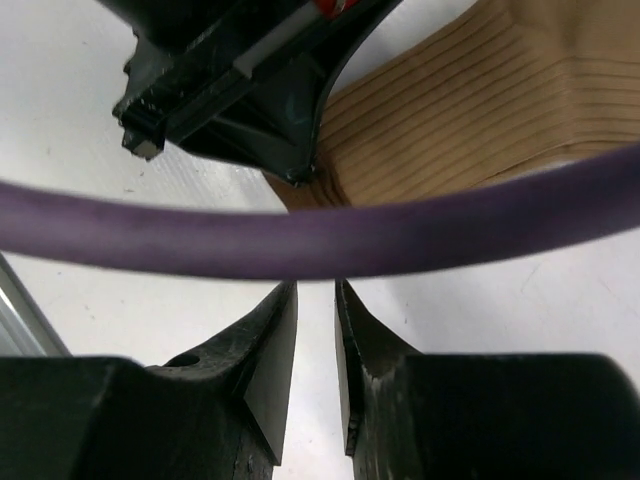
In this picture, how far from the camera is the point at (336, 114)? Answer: 20.6cm
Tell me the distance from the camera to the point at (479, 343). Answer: 22.4cm
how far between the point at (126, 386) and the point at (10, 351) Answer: 32.6cm
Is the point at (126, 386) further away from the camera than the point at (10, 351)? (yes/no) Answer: No
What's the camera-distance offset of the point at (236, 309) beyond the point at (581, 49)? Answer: 6.3cm
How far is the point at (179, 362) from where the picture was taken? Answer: 7.4cm
